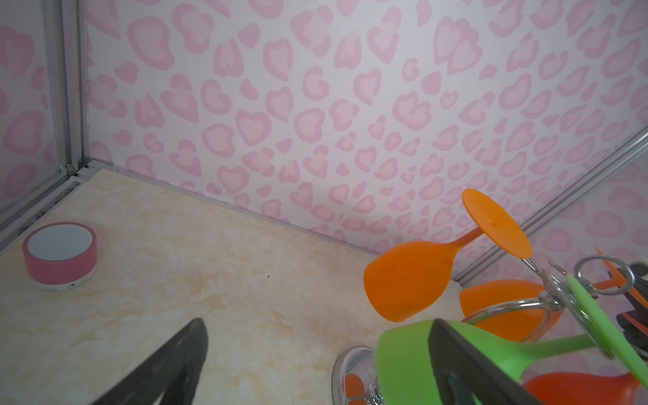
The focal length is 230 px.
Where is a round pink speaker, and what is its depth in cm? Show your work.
Position in the image: (59, 248)
Edge pixels: (54, 223), (70, 287)
Size in pixels = sqrt((70 - 54)^2 + (287 - 223)^2) = 66 px
True size: about 8.0 cm
Depth = focal length * true size / size in pixels = 230 * 8.0 / 66 = 27.9 cm
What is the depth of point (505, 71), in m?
0.481
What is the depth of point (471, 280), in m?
0.868
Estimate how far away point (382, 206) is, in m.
0.645
